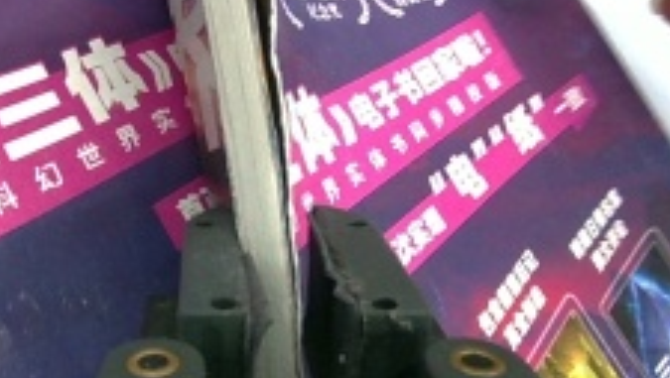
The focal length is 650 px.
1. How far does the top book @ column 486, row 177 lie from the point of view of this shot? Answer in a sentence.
The distance between the lens and the top book @ column 486, row 177 is 7.2 in.
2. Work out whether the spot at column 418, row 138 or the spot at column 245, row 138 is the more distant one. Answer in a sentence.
Comparing the spot at column 418, row 138 with the spot at column 245, row 138, the object at greater depth is the spot at column 418, row 138.
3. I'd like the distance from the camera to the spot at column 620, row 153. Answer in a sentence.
From the viewpoint of this photo, the spot at column 620, row 153 is 9.1 in away.
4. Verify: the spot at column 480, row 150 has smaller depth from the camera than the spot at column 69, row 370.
nope
